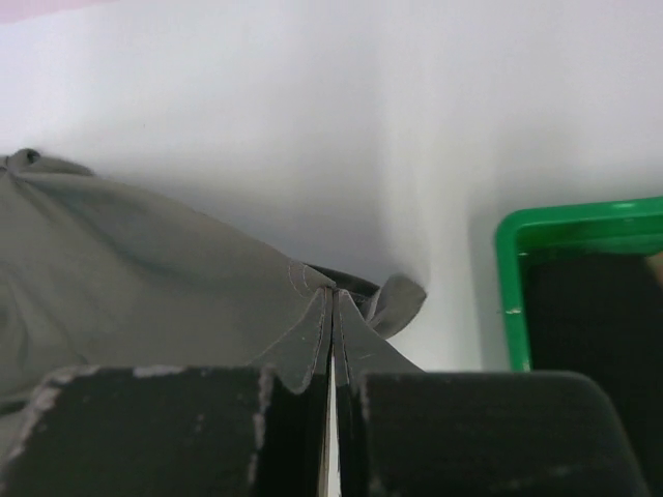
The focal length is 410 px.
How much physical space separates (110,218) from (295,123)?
0.644ft

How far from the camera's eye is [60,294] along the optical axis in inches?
15.24

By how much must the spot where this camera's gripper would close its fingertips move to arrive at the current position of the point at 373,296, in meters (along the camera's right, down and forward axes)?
(0.034, 0.022, 0.172)

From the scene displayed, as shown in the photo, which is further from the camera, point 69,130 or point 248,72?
point 69,130

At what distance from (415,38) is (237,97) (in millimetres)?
174

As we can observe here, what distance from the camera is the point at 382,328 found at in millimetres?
310

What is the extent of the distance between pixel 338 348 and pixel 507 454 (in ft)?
0.200

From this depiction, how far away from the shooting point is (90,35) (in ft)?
1.499

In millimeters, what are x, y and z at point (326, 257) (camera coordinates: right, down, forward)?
(-4, 8, 346)

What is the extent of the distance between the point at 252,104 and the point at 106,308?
0.769 ft

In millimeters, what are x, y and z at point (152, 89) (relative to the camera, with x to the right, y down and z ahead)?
(-186, -164, 422)

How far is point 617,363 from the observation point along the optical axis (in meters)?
0.227

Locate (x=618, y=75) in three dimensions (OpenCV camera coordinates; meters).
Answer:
(0.222, -0.133, 0.310)

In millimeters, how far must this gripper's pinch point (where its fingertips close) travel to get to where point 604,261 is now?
180

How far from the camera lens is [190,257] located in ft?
1.177

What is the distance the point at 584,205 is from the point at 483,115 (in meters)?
0.123

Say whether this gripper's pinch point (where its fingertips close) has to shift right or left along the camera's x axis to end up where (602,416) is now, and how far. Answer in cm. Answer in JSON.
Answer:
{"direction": "right", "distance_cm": 2.3}

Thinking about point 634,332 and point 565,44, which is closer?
point 634,332

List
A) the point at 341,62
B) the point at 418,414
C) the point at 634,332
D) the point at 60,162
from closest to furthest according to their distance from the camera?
the point at 418,414
the point at 634,332
the point at 341,62
the point at 60,162

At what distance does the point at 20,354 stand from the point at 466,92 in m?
0.472

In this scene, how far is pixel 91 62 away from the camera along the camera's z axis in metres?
0.450

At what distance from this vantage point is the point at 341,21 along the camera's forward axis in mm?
379

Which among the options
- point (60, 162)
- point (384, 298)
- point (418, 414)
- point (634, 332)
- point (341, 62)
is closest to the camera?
point (418, 414)

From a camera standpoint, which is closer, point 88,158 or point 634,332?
point 634,332

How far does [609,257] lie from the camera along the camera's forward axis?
0.233m

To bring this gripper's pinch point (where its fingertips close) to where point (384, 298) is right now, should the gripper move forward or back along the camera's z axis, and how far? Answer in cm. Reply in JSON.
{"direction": "forward", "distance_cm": 16.4}

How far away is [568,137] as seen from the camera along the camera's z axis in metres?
0.310
